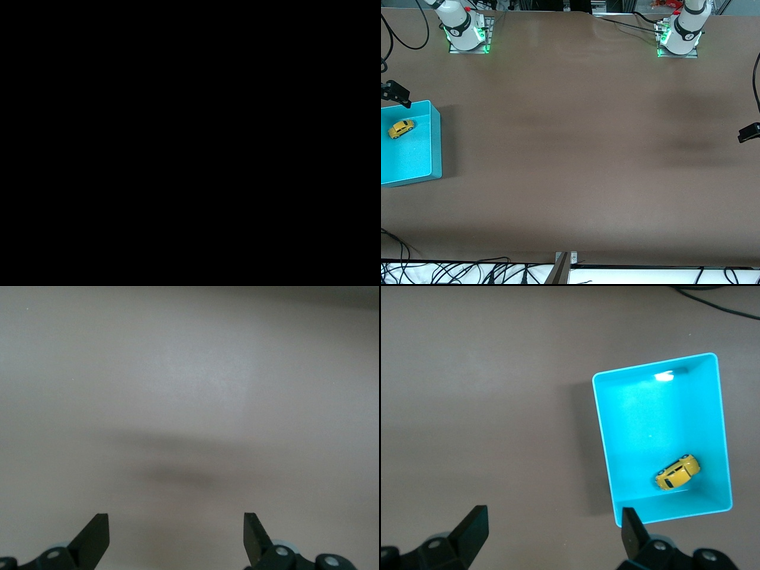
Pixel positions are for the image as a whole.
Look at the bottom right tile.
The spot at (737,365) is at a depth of 52.5 centimetres.
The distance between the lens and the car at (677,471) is 52.0 centimetres.
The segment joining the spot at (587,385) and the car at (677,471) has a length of 28.7 centimetres.
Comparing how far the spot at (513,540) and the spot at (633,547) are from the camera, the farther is the spot at (513,540).
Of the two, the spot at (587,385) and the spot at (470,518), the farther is the spot at (587,385).
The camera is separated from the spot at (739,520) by 56.6 centimetres.
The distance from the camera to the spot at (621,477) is 56.1 centimetres.
